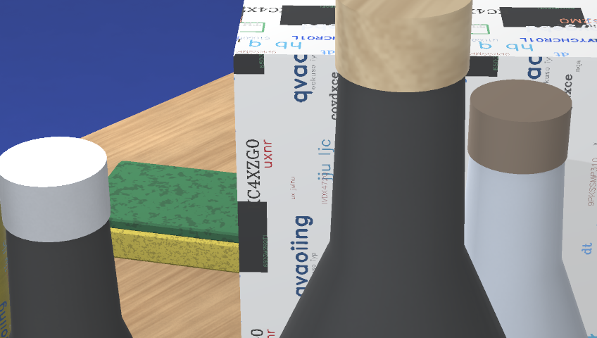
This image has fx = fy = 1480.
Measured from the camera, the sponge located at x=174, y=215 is 79.7 centimetres away.
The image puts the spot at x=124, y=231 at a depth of 79.7 centimetres.
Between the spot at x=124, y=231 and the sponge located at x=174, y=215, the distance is 2.8 centimetres.
